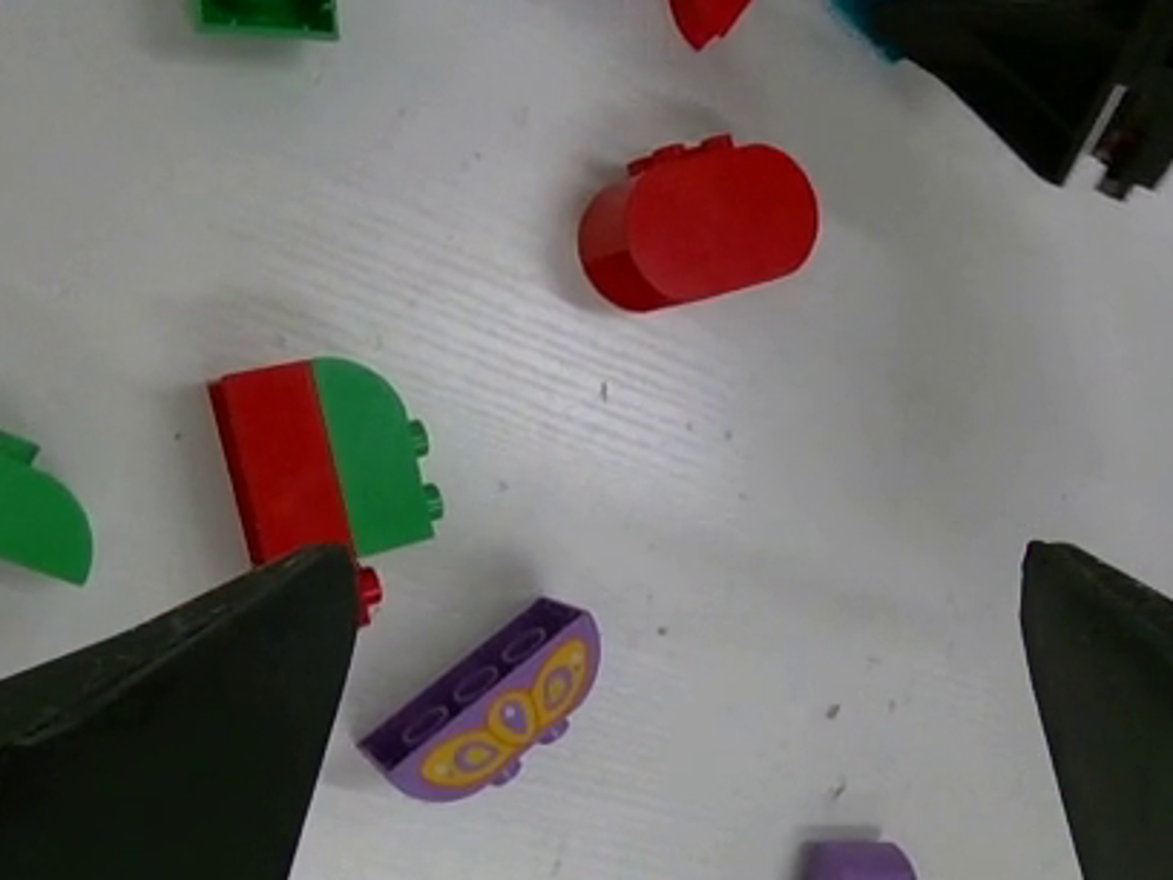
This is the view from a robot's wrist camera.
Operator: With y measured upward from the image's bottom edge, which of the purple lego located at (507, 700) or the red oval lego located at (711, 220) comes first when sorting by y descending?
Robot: the red oval lego
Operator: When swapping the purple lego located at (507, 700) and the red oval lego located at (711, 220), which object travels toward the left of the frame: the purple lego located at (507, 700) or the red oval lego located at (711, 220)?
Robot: the red oval lego
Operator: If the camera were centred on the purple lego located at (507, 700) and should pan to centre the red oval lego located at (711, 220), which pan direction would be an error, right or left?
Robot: left
